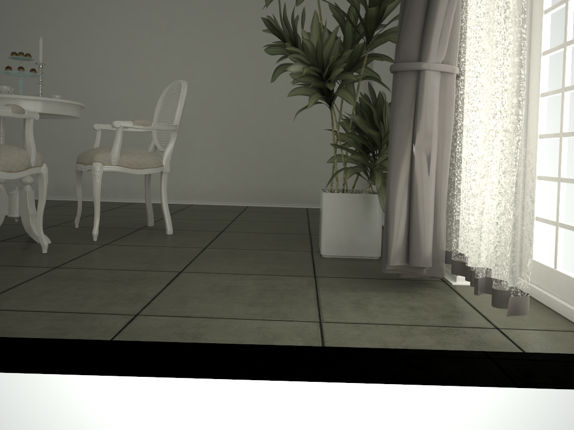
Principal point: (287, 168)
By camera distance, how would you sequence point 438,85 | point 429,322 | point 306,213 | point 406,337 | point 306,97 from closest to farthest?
point 406,337 < point 429,322 < point 438,85 < point 306,213 < point 306,97

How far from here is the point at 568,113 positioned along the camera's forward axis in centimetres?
185

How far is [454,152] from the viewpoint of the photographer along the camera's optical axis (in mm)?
2125

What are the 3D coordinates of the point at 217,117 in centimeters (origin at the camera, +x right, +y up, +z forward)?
(-73, 53, 523)

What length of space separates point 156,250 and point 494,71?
1.94 m

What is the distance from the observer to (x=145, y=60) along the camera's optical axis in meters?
5.23

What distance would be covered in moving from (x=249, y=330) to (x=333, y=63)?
57.6 inches

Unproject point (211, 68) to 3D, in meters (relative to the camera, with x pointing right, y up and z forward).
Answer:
(-0.80, 1.05, 5.22)

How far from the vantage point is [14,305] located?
5.65 feet

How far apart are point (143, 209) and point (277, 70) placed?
94.5 inches

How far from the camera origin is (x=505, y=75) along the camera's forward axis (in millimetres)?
1530

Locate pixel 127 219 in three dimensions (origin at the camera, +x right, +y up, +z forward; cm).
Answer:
(-127, -41, 394)

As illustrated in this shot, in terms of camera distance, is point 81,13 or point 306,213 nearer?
point 306,213

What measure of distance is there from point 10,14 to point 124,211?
2.64m

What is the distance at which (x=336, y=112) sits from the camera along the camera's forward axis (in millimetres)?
5192

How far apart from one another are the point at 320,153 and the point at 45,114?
2950 mm

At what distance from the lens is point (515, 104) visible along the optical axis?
155cm

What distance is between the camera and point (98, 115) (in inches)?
207

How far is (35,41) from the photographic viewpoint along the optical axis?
17.3 feet

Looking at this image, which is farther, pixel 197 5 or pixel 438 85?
pixel 197 5

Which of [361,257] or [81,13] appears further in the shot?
[81,13]

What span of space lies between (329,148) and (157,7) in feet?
7.68

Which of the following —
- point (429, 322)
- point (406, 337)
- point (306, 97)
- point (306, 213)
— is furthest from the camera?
point (306, 97)
